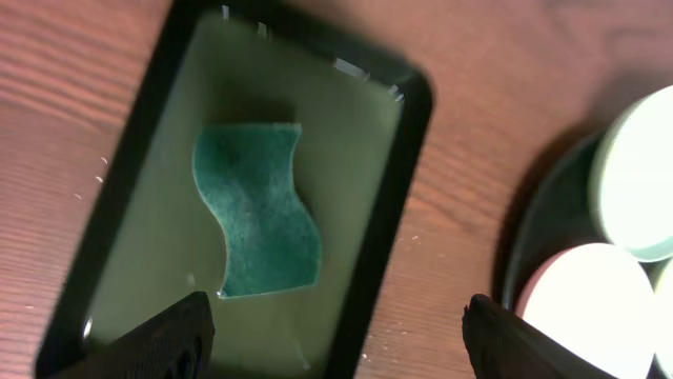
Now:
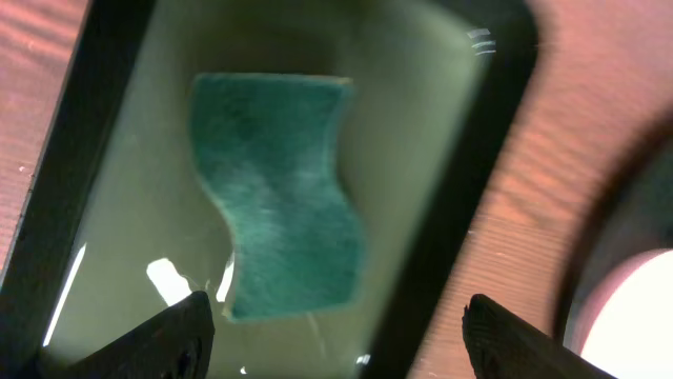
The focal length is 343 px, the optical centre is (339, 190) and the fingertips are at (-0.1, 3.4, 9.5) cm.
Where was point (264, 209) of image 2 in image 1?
[246, 212]
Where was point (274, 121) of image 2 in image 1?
[252, 153]
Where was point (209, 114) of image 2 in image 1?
[207, 149]
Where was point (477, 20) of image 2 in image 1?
[388, 82]
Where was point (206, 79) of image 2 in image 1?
[207, 128]
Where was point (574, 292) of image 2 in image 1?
[504, 282]
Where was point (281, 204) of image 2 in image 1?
[258, 210]
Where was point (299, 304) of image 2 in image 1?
[273, 285]
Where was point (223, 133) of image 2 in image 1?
[216, 161]
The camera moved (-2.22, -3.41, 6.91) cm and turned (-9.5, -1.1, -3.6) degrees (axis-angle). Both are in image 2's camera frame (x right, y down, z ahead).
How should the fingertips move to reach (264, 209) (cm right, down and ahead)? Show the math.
Match in image 1: (246, 212)
Lens distortion: small
Without the rotation = (246, 212) rotated by (9.5, 1.1, 3.6) degrees = (253, 149)
Parallax in y = 149 − 209 = -60 px
Pixels from centre = 149 − 190 = -41 px
Depth = (focal length × move down − pixels from centre × move ahead) / parallax = (343 × (-3.41) − (-41) × 6.91) / (-60) = (-1169.63 − (-283.31)) / (-60) = -886.32 / (-60) = 14.8 cm
Right of the camera = (x − centre x) × depth / focal length = (264 − 339) × 14.8 / 343 = -3.2 cm
Down from the camera = (y − centre y) × depth / focal length = (209 − 190) × 14.8 / 343 = 0.8 cm
Offset = (right, down, depth) − fingertips = (-3.2, 0.8, 14.8) − (-0.1, 3.4, 9.5) = (-3.1, -2.6, 5.3) cm
Between the fingers? no
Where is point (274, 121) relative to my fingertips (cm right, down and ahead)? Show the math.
Match in image 1: (252, 153)
Lens distortion: small
Without the rotation = (252, 153) rotated by (9.5, 1.1, 3.6) degrees = (261, 89)
Parallax in y = 89 − 121 = -32 px
Pixels from centre = 89 − 190 = -101 px
Depth = (focal length × move down − pixels from centre × move ahead) / parallax = (343 × (-3.41) − (-101) × 6.91) / (-32) = (-1169.63 − (-697.91)) / (-32) = -471.72 / (-32) = 14.7 cm
Right of the camera = (x − centre x) × depth / focal length = (274 − 339) × 14.7 / 343 = -2.8 cm
Down from the camera = (y − centre y) × depth / focal length = (121 − 190) × 14.7 / 343 = -3.0 cm
Offset = (right, down, depth) − fingertips = (-2.8, -3.0, 14.7) − (-0.1, 3.4, 9.5) = (-2.7, -6.4, 5.2) cm
Between the fingers? no
